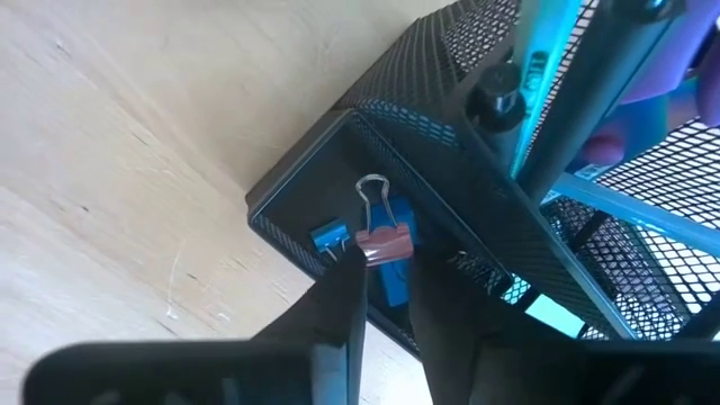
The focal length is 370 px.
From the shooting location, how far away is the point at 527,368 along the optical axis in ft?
0.157

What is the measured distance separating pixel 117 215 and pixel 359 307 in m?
0.114

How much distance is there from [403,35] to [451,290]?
115 millimetres

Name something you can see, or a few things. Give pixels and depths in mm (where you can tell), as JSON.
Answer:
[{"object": "blue clip", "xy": [327, 235]}, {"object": "pink binder clip", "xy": [383, 239], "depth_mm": 97}, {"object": "black mesh organizer", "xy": [291, 225]}]

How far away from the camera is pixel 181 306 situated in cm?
15.0

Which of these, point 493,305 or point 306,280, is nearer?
point 493,305

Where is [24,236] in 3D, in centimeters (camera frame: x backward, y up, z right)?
(-12.9, -1.2, -12.2)

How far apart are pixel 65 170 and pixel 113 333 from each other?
0.067 m

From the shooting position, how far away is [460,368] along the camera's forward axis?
6.9 cm

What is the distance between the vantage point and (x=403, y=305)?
163 millimetres

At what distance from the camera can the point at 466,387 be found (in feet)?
0.221

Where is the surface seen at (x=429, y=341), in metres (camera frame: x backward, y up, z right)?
(-0.087, -0.034, 0.017)

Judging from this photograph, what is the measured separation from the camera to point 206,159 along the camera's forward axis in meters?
0.142

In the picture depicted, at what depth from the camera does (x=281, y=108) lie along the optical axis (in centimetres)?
14.6

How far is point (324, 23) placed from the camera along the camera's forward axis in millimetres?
144

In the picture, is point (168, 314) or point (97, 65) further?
point (168, 314)

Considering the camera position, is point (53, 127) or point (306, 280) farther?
point (306, 280)

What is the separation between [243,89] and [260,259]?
70 mm
